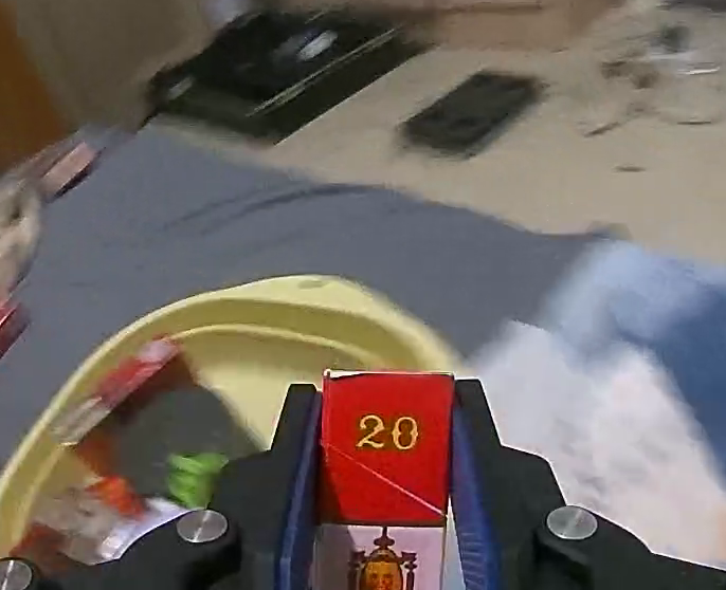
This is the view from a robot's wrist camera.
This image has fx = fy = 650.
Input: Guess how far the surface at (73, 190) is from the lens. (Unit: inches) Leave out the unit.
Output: 25.9
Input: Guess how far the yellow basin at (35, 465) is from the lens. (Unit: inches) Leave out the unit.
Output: 14.3
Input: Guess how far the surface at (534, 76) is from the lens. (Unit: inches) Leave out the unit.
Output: 61.0
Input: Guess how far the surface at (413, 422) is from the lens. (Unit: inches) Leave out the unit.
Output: 4.7
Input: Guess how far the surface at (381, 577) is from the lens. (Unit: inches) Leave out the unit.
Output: 4.3
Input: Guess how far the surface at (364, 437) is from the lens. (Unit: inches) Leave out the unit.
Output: 4.6
